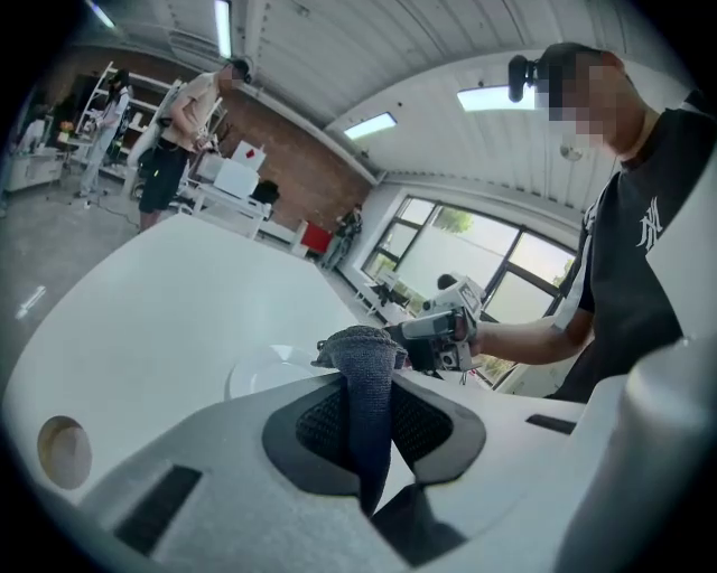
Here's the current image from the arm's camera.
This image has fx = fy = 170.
What's the additional depth of the spot at (359, 279) compared with the plate at (263, 370)?
[1] 5.86 m [2] 3.67 m
Answer: 2
How far does the spot at (374, 216) lie from the point of view of this shot?
[1] 2.21 m [2] 3.94 m
Answer: 2
Straight-line distance, the plate at (263, 370) to the spot at (266, 266)?
[1] 0.64 m [2] 0.36 m
Answer: 2
The spot at (459, 298): less than 0.2 m from camera?
[1] Yes [2] No
Answer: 2
Which is further into the scene, the spot at (502, 226) or the spot at (269, 338)?
[1] the spot at (502, 226) [2] the spot at (269, 338)
Answer: 1
Give me the direct distance from the spot at (459, 298) to the spot at (374, 216).
[1] 7.52 m [2] 4.06 m
Answer: 2
